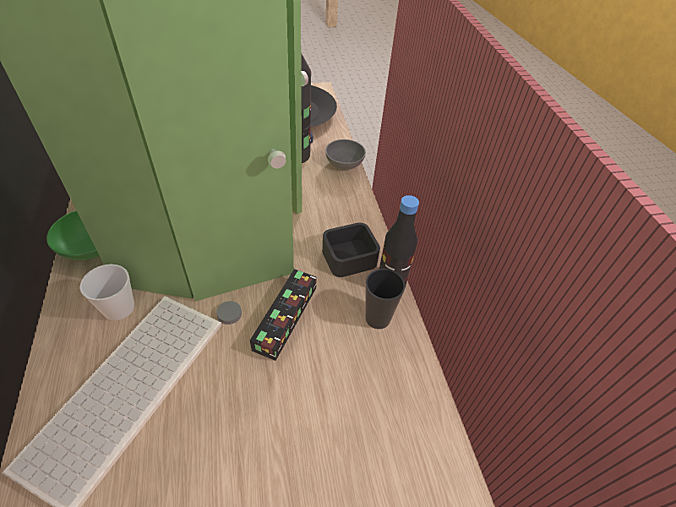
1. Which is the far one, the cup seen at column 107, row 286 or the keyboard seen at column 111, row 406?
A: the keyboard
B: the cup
B
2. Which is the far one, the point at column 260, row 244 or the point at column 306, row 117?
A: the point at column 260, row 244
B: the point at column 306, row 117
B
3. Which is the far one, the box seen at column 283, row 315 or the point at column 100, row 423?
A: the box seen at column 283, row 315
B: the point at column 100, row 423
A
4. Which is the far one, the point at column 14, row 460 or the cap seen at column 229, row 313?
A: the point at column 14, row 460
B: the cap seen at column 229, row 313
B
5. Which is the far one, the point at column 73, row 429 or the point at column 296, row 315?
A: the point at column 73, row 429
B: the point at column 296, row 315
B
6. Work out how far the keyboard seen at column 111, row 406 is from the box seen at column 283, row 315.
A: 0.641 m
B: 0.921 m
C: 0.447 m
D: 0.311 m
D
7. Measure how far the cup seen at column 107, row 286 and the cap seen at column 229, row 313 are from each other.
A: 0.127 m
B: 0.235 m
B
